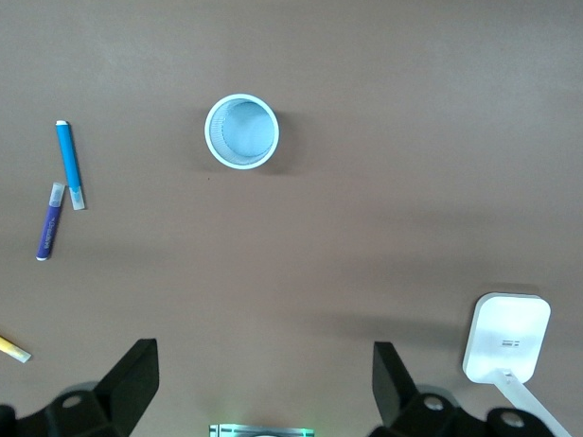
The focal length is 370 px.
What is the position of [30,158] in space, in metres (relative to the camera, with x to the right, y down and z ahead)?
(-0.393, -0.091, 0.549)

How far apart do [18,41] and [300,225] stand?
18.72 inches

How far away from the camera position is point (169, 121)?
1.753 feet

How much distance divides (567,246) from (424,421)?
63.1cm

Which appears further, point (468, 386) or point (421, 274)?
point (468, 386)

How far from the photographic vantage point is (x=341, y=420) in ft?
2.206

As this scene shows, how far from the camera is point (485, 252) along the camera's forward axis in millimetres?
583

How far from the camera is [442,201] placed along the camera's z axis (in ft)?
1.845

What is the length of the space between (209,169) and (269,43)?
199mm

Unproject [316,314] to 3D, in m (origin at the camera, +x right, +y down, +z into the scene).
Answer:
(0.042, 0.161, 0.615)

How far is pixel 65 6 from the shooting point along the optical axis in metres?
0.495

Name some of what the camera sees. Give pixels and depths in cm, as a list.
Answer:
- white box (508,338): 60.4 cm
- purple pen (50,233): 57.3 cm
- pale blue cup (241,131): 53.3 cm
- blue marker (70,163): 54.1 cm

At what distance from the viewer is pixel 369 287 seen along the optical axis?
0.601m

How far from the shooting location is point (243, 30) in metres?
0.501

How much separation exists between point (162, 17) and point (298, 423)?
70.4 centimetres

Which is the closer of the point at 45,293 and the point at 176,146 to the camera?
the point at 176,146

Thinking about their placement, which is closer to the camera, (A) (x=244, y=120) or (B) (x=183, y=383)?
(A) (x=244, y=120)

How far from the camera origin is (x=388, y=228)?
1.885 ft
